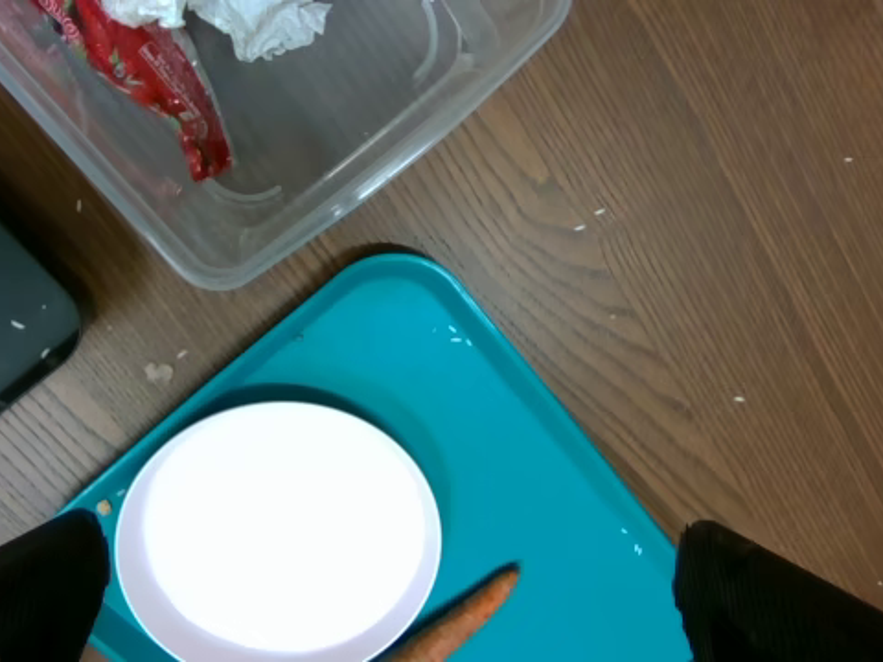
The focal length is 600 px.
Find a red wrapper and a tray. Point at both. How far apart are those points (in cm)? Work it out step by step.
Red wrapper: at (137, 56), depth ≈ 26.8 cm
Tray: at (389, 350), depth ≈ 34.8 cm
Gap across the image ≈ 17.6 cm
Depth gap = 34.8 − 26.8 = 8.0 cm
Straight-line distance = √(gap across the image² + depth gap²) = √(17.6² + 8.0²) = 19.3 cm
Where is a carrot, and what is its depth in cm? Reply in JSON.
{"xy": [475, 607], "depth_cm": 38.1}
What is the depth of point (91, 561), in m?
0.091
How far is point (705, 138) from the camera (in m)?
0.348
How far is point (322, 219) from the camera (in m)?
0.226
